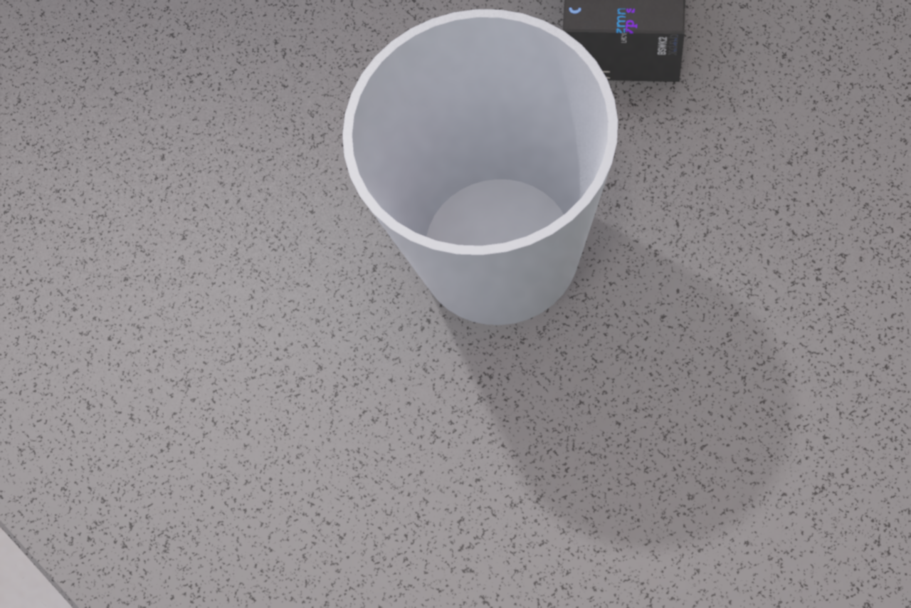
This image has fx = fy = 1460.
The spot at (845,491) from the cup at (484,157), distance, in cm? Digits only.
18.5
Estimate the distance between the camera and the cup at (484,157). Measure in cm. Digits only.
56.9
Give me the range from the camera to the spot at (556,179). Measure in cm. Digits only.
56.2
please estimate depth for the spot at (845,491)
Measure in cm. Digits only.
52.9
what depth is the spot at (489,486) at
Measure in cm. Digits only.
54.2
